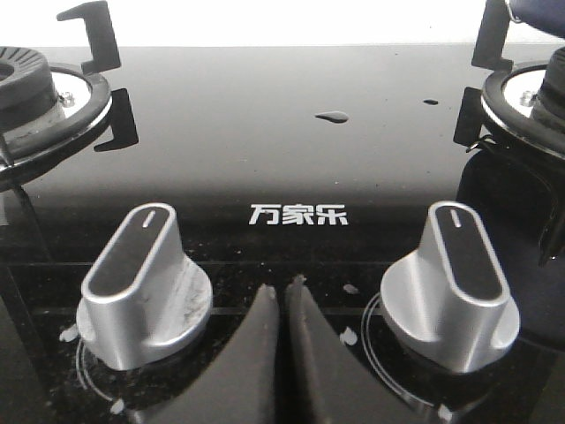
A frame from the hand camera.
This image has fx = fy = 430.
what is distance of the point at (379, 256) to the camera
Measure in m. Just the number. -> 0.185
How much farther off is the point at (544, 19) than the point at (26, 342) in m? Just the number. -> 0.110
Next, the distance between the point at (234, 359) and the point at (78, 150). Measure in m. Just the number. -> 0.234
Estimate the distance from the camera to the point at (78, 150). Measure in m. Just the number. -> 0.267
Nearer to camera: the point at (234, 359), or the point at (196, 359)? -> point at (234, 359)
